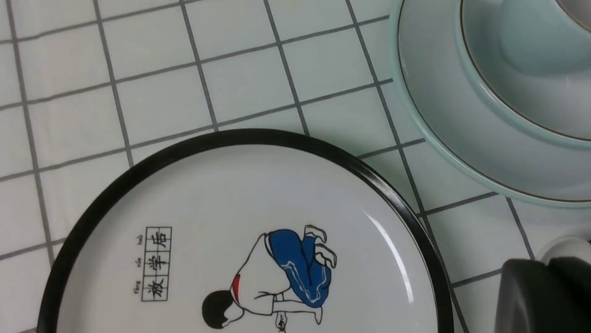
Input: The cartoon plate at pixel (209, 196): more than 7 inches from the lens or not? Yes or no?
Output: Yes.
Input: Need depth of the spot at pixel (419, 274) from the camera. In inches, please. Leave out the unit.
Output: 10.7
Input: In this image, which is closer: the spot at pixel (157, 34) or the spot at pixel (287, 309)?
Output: spot at pixel (287, 309)
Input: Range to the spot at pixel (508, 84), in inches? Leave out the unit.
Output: 11.8
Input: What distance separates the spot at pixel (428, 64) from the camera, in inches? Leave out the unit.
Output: 12.2
